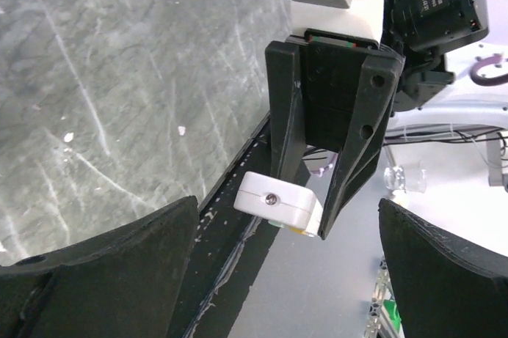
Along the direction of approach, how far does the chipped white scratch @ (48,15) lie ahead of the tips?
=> approximately 16.2 centimeters
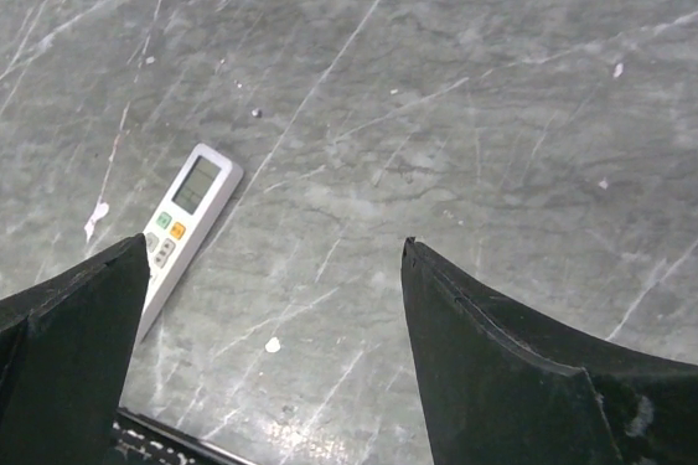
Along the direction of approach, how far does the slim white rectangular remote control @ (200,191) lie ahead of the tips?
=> approximately 15.0 centimeters
